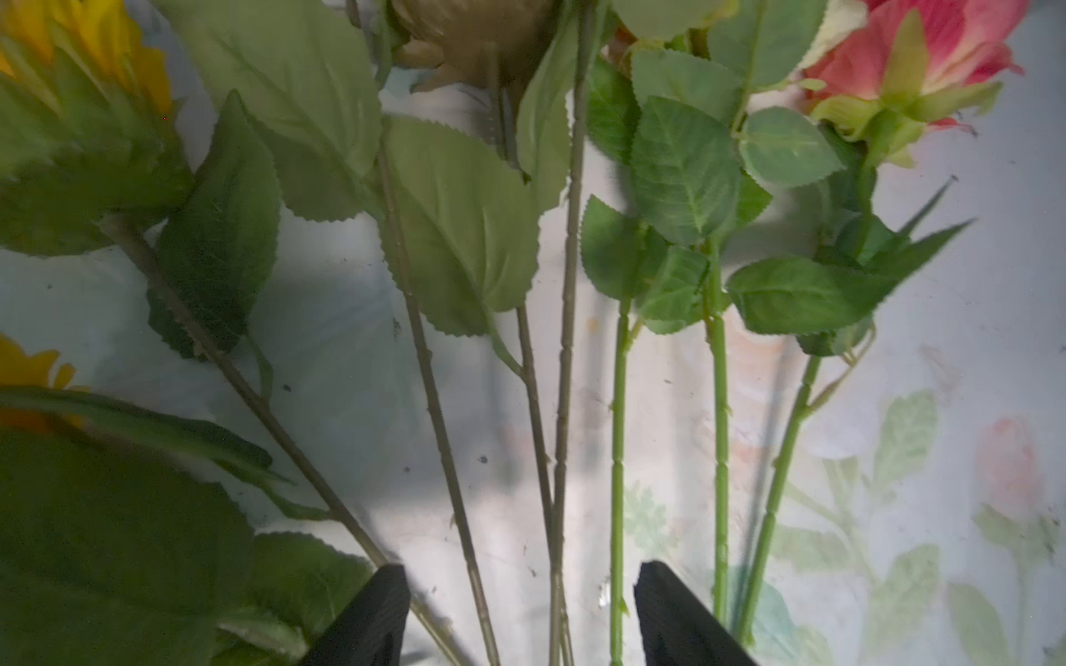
Planning a pinch grasp: is the big leaf at pixel x=686, y=170 narrower than the 3 in finger gap? Write 1 for yes and 0 for no.
=> 1
Say the depth of the big leaf at pixel x=686, y=170. Give it in inches. Number only.
=> 5.9
